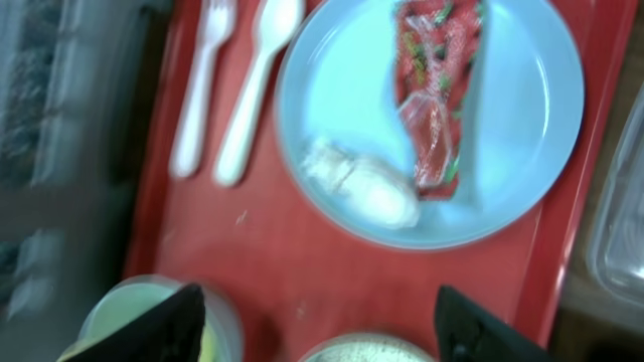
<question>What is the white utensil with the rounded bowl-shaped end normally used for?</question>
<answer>Scooping up food</answer>
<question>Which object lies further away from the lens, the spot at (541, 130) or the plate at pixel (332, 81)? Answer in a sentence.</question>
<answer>Looking at the spot at (541, 130) and the plate at pixel (332, 81), the one further back is the plate at pixel (332, 81).</answer>
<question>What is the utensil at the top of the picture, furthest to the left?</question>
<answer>A white plastic fork</answer>
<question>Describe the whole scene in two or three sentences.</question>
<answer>A red tray holds a light blue plate with a red wrapper and a crumpled white item on it, with a white plastic fork and spoon beside the plate. Parts of round, pale containers show along the bottom, along with the dark tips of a gripper. A clear plastic container is partly visible at the right edge.</answer>
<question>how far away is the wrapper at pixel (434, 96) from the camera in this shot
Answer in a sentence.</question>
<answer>Seen from the camera, the wrapper at pixel (434, 96) lies at a depth of 21.6 centimetres.</answer>
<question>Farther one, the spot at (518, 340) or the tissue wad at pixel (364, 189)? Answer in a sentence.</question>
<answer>Seen from the camera, of the spot at (518, 340) and the tissue wad at pixel (364, 189) the further one is the tissue wad at pixel (364, 189).</answer>
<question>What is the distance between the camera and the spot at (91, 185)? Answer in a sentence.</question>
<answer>The image puts the spot at (91, 185) at a depth of 24.5 centimetres.</answer>
